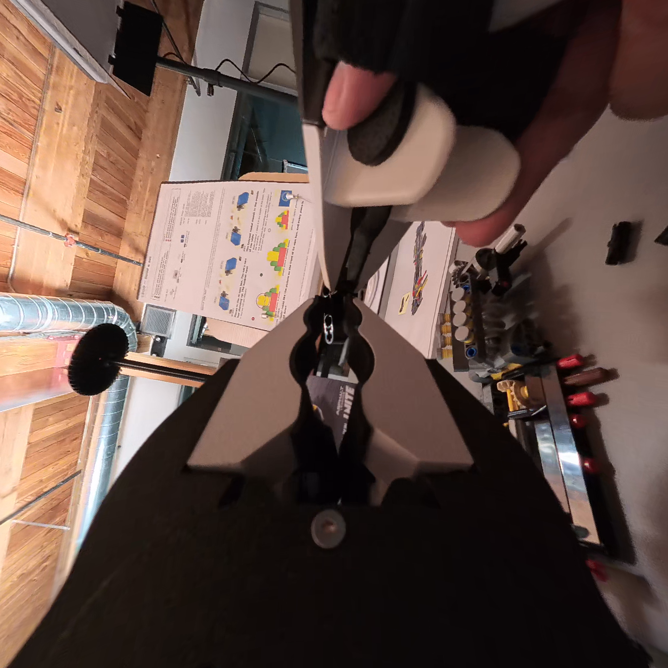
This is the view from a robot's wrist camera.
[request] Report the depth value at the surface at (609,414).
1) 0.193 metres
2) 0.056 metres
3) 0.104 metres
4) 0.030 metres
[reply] 3)
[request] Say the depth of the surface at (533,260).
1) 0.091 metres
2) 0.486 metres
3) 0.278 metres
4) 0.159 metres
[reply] 4)
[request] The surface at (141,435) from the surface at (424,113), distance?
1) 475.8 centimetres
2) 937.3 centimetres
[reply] 1)
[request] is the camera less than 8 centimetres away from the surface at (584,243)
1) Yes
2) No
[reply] 2)
